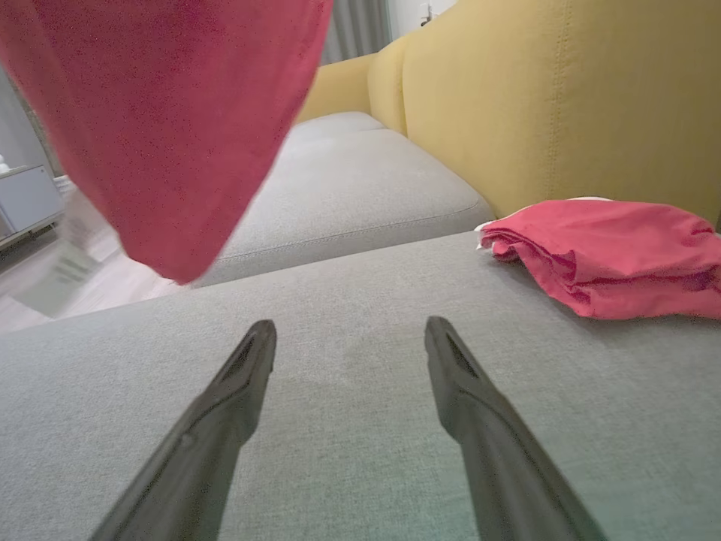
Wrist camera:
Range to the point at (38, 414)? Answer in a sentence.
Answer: In this image, the depth of the point at (38, 414) is roughly 245 mm.
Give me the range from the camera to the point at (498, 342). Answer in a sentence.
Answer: In camera coordinates, the point at (498, 342) has a depth of 240 mm.
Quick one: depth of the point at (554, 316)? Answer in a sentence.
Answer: Relative to the camera, the point at (554, 316) sits at a depth of 255 mm.
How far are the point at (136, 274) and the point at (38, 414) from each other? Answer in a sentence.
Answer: Taking depth into account, the point at (136, 274) and the point at (38, 414) are 1515 mm apart.
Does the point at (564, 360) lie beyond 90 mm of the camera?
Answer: yes
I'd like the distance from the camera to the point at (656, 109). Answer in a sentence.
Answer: In camera coordinates, the point at (656, 109) has a depth of 490 mm.
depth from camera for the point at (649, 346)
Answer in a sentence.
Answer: From the lens, the point at (649, 346) is about 219 mm away.
